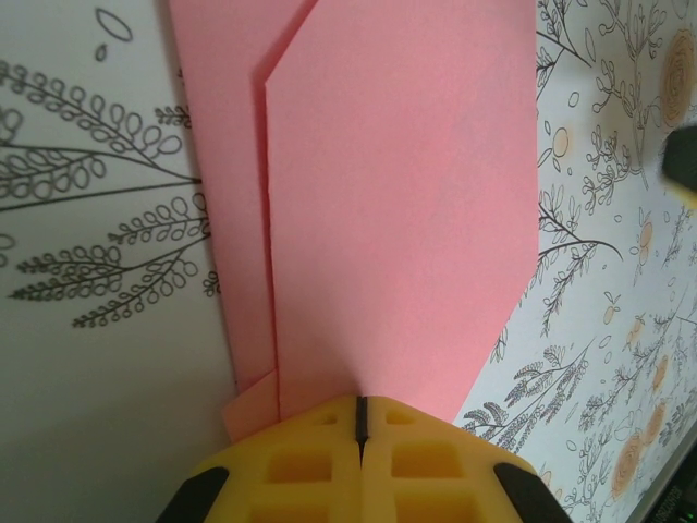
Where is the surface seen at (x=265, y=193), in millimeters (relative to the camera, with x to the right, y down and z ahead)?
(-15, -11, 71)

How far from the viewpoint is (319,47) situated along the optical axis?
72 mm

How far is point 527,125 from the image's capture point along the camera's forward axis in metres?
0.11

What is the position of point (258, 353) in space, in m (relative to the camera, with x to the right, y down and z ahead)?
(-0.017, 0.016, 0.077)

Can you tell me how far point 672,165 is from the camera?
0.12 m

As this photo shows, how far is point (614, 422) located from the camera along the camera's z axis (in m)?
0.21

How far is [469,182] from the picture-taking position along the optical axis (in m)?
0.10

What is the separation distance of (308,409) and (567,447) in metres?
0.15

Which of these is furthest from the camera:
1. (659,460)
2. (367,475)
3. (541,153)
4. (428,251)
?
(659,460)

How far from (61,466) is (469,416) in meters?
0.10

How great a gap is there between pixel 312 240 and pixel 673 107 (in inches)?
7.38

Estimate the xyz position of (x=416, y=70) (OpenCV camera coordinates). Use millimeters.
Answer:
(13, -39, 86)

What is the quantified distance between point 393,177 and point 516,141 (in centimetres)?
4.6

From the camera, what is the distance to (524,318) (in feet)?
0.44

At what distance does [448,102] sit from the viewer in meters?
0.09

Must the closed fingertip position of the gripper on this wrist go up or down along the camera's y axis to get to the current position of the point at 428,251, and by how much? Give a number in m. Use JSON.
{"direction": "up", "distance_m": 0.037}

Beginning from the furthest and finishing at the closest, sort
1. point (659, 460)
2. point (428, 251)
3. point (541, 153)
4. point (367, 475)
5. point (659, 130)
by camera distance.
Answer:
point (659, 460) → point (659, 130) → point (541, 153) → point (428, 251) → point (367, 475)

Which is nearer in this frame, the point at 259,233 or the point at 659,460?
the point at 259,233

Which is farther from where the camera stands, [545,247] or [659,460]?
[659,460]

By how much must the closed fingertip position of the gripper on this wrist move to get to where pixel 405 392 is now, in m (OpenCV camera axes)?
(0.011, -0.002, 0.011)

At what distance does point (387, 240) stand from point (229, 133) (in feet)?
0.13

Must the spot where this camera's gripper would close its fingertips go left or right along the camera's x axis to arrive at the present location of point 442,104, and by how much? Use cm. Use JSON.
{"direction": "right", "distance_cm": 1.8}

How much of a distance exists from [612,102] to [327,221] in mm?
124

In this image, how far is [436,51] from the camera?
8.9 centimetres

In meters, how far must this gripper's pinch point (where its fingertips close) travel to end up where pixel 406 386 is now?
0.02

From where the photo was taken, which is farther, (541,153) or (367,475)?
(541,153)

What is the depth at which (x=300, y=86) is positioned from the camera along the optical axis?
71 mm
